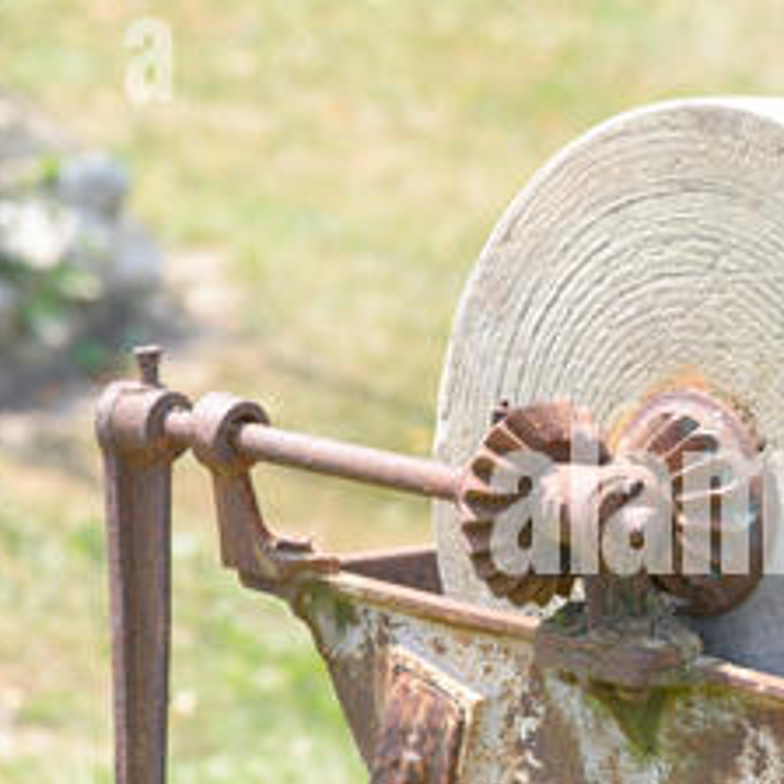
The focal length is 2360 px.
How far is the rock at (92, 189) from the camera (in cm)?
828.9
